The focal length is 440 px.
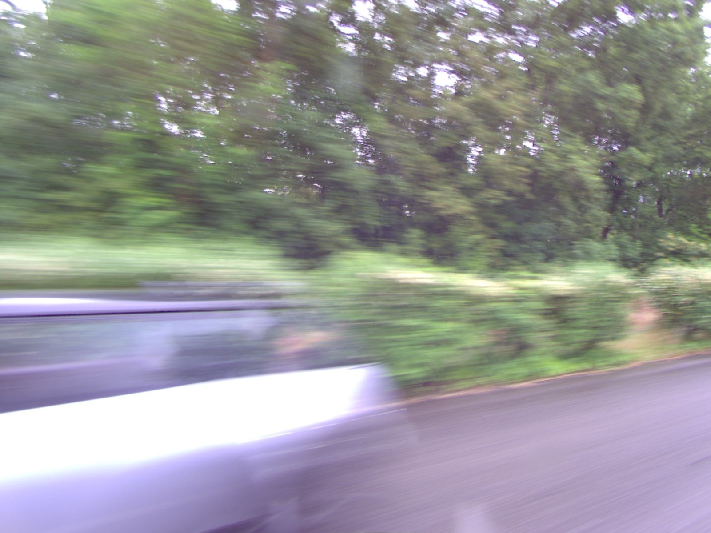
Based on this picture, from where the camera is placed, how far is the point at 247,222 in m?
11.3

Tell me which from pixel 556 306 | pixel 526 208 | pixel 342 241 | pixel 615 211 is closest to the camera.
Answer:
pixel 556 306

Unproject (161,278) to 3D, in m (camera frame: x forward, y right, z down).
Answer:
(4.21, -1.80, 0.10)

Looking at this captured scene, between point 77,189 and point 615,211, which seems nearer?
point 77,189

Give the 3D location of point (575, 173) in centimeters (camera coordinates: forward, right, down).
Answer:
(1477, 764, -311)

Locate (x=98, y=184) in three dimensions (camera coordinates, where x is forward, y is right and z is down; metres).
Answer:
(9.97, -5.63, -1.73)

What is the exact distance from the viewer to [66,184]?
10409mm

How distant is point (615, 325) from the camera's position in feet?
24.4

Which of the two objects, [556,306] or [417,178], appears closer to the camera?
[556,306]

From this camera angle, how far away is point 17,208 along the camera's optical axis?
27.6ft

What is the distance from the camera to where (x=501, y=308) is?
6.19 m

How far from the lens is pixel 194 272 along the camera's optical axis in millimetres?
4347

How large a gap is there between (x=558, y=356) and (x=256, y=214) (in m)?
7.59

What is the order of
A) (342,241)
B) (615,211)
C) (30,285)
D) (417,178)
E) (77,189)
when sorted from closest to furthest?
(30,285), (77,189), (342,241), (417,178), (615,211)

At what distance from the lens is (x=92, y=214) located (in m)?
9.89

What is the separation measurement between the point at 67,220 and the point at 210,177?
9.76ft

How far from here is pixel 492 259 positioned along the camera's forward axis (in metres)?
16.4

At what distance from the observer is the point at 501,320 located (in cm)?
627

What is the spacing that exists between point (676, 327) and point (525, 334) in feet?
19.2

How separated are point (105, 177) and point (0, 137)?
199cm

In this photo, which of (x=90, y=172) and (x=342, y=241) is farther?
(x=342, y=241)

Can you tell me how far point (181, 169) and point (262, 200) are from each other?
2.08 metres

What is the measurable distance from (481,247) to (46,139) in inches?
527
